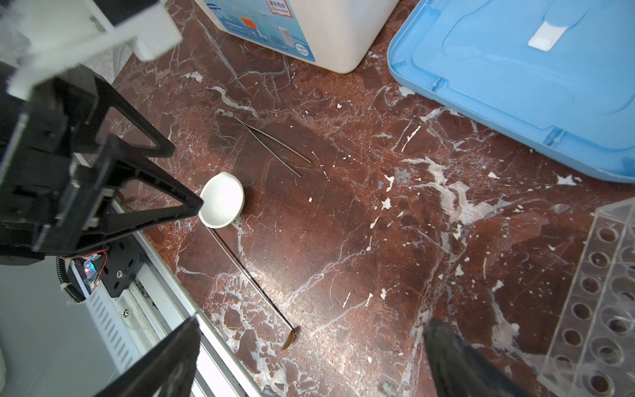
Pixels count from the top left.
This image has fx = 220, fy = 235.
Wedging a spacer between the blue rectangular lid at x=530, y=65 and the blue label at x=263, y=21, should it be placed just left or right of the blue rectangular lid at x=530, y=65 in the image?
Answer: left
Suppose the blue label at x=263, y=21 slid a tiny bit left within the picture. Would its on-screen distance from the blue rectangular lid at x=530, y=65 grow?
Answer: yes
